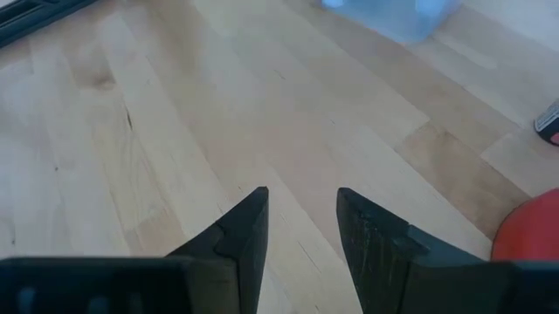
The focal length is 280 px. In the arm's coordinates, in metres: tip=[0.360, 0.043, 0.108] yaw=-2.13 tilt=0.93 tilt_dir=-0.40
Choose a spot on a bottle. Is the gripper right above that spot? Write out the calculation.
Bottle: at (546, 123)
Where the gripper would land: (326, 262)
Gap right in the image ~ 0.179 m
Gap up in the image ~ 0.094 m
Image right, in the arm's axes = (cos(yaw), sin(yaw)) = (cos(-2.13), sin(-2.13)) = (-0.531, -0.848)
Image up, in the arm's axes = (-sin(yaw), cos(yaw)) = (0.848, -0.531)
Move = gap right * image right + gap up * image up = 0.179 * (-0.531, -0.848) + 0.094 * (0.848, -0.531) = (-0.015, -0.202) m
New position = tip + move = (0.360, 0.043) + (-0.015, -0.202) = (0.345, -0.159) m
Distance to move = sqrt((-0.015)**2 + (-0.202)**2) = 0.203 m
Lined up (within 0.02 m)? 0.203 >= 0.02, so no
